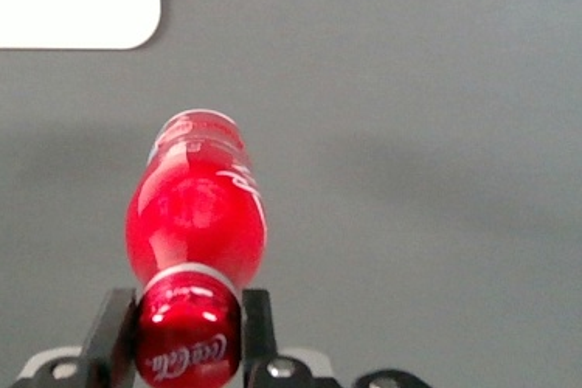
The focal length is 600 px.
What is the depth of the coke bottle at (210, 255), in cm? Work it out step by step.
Physical span ≈ 3.9 cm
Opposite edges: (128, 255), (261, 255)
Span in the image = 261 - 128 = 133 px
Distance = focal length * physical span / span in the image = 600 * 3.9 / 133 = 17.6 cm
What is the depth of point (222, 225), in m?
0.17
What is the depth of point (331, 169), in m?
0.53
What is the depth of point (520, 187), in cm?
51.8
